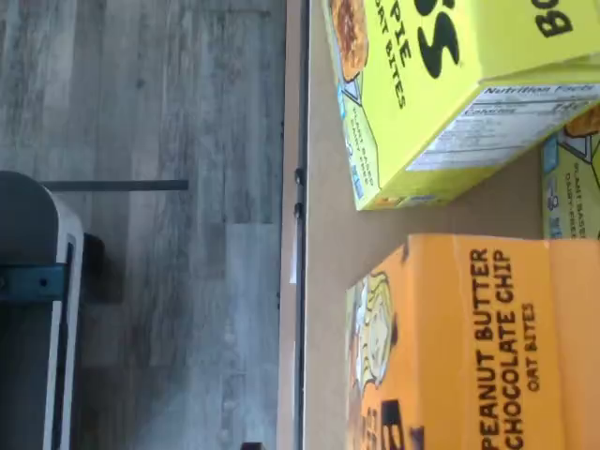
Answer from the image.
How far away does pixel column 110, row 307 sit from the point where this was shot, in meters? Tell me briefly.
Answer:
Around 0.981 metres.
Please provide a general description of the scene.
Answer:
The photo shows several brightly coloured oat bite packages, in orange and yellow-green, on a tan surface at the right. To the left is a grey wood-look floor, with part of a grey and black object visible at the left edge.
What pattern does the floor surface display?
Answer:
Grey wood-grain planks
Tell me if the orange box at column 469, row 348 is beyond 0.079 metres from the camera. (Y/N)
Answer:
Y
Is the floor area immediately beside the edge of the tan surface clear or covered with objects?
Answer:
The floor immediately beside the edge of the tan surface is clear.
